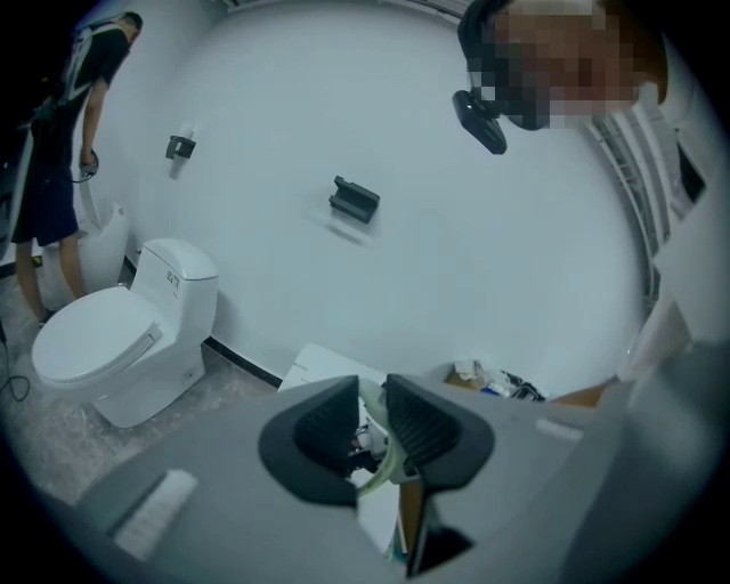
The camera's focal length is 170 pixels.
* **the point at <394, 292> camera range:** 28 inches
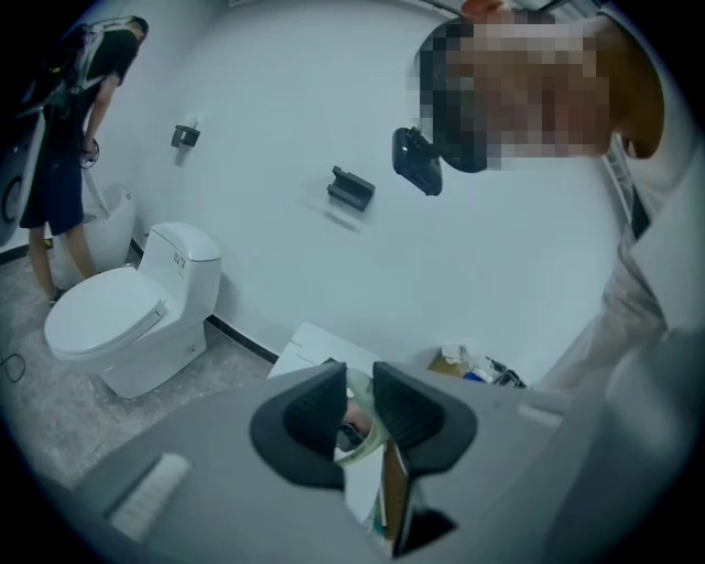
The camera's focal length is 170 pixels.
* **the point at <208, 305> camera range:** 24 inches
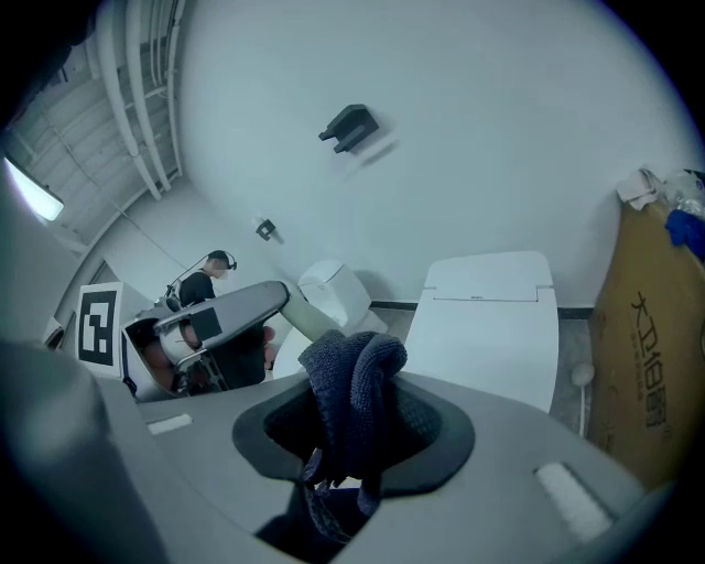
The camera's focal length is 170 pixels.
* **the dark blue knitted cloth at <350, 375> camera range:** 3 inches
